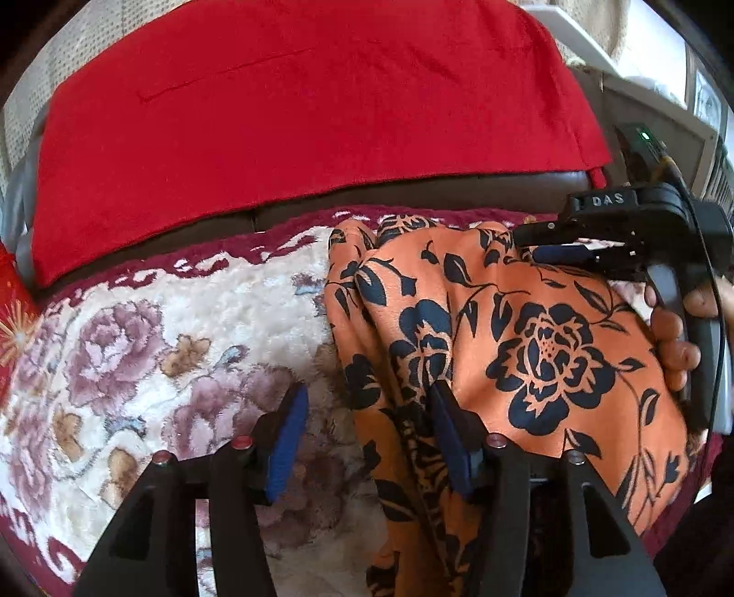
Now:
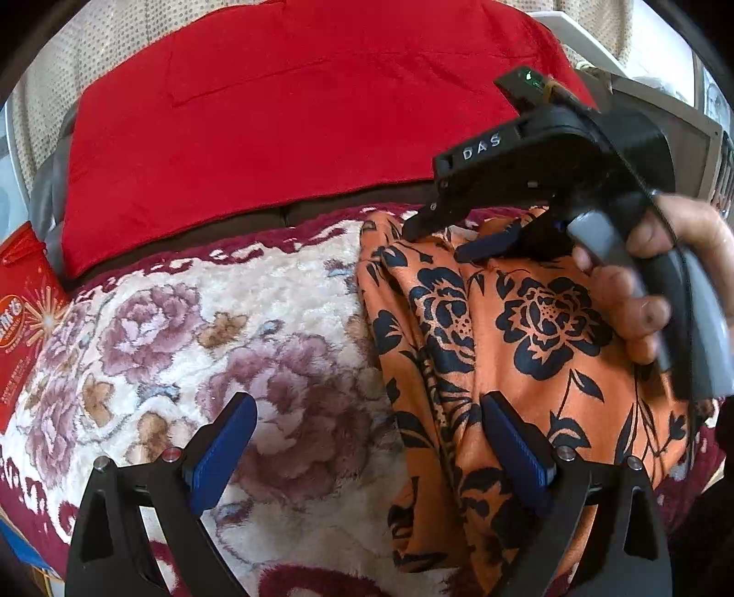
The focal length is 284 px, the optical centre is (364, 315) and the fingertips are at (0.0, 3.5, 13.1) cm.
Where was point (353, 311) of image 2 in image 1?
[321, 338]
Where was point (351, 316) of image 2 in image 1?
[320, 345]
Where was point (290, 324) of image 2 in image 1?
[255, 352]
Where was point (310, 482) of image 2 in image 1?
[284, 531]
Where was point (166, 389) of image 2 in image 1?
[132, 423]
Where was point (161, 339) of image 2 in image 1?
[124, 366]
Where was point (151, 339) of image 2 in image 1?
[115, 365]
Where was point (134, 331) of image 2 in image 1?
[97, 355]
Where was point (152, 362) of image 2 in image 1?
[116, 391]
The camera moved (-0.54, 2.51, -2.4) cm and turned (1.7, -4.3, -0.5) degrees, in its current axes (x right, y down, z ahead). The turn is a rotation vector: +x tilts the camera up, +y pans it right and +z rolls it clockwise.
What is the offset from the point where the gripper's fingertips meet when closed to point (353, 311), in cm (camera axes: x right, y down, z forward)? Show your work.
In image 1: (321, 338)
Lens distortion: small
Without the rotation = (321, 338) rotated by (-1.7, 4.3, 0.5) degrees = (342, 346)
Disparity in y = 346 - 311 = 35 px
Pixels from centre = 346 - 315 = 31 px
Depth = (focal length * move down - pixels from centre * move ahead) / disparity = (284 * 2.51 - 31 * (-2.4)) / 35 = (712.84 - (-74.4)) / 35 = 787.24 / 35 = 22.5 cm
Right of the camera = (x - centre x) * depth / focal length = (353 - 364) * 22.5 / 284 = -0.9 cm
Down from the camera = (y - centre y) * depth / focal length = (311 - 315) * 22.5 / 284 = -0.3 cm
From the fingertips = (right, down, depth) - fingertips = (-0.9, -0.3, 22.5) - (0.0, 3.5, 13.1) = (-0.9, -3.8, 9.4) cm
Between the fingers? no
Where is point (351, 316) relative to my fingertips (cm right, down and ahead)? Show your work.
In image 1: (320, 345)
Lens distortion: small
Without the rotation = (320, 345) rotated by (-1.7, 4.3, 0.5) degrees = (341, 353)
Disparity in y = 353 - 316 = 37 px
Pixels from centre = 353 - 315 = 38 px
Depth = (focal length * move down - pixels from centre * move ahead) / disparity = (284 * 2.51 - 38 * (-2.4)) / 37 = (712.84 - (-91.2)) / 37 = 804.04 / 37 = 21.7 cm
Right of the camera = (x - centre x) * depth / focal length = (351 - 364) * 21.7 / 284 = -1.0 cm
Down from the camera = (y - centre y) * depth / focal length = (316 - 315) * 21.7 / 284 = 0.1 cm
From the fingertips = (right, down, depth) - fingertips = (-1.0, 0.1, 21.7) - (0.0, 3.5, 13.1) = (-1.0, -3.4, 8.6) cm
Between the fingers? no
